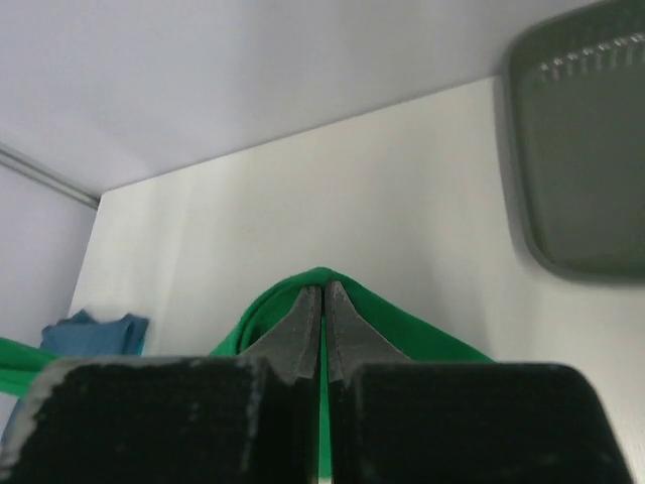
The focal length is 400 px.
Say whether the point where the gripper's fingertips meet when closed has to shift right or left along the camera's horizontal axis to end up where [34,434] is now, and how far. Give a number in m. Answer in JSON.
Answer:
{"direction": "left", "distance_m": 0.022}

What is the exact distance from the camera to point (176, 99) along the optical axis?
65.2 centimetres

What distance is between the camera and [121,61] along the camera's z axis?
0.582 m

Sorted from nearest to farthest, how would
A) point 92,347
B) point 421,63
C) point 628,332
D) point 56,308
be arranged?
point 628,332, point 421,63, point 92,347, point 56,308

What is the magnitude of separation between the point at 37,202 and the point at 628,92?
1084 mm

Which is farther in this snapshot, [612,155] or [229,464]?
[612,155]

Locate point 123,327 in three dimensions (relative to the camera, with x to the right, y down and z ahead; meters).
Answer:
(-0.345, 0.158, 0.696)

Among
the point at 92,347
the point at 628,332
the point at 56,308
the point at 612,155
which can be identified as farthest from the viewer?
the point at 56,308

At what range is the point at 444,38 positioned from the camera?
0.543 meters

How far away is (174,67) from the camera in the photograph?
59.1 centimetres

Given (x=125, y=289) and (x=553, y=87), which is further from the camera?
(x=125, y=289)

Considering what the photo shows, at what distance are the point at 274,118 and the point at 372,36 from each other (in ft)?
0.733

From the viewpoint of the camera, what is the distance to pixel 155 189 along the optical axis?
0.861 m

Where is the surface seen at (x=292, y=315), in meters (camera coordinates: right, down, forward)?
(-0.007, 0.021, 0.107)

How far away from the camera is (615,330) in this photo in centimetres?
40.1

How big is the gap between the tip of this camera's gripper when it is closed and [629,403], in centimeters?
40.2

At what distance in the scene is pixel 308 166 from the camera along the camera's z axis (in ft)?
2.271

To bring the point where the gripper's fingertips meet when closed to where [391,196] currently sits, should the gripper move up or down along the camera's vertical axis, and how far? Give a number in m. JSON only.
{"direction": "up", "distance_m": 0.080}

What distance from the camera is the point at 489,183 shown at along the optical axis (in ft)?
1.768

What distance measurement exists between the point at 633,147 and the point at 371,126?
0.364 meters

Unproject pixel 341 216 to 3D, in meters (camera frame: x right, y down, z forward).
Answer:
(0.034, -0.034, 0.620)

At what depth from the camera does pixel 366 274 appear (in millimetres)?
557

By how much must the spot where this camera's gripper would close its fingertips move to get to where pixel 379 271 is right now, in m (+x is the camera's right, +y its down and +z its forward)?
(0.084, 0.030, 0.401)

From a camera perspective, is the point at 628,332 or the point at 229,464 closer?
the point at 229,464

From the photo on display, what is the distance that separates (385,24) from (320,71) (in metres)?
0.116

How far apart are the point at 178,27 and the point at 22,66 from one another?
0.866 feet

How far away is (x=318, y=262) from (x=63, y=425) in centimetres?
57.0
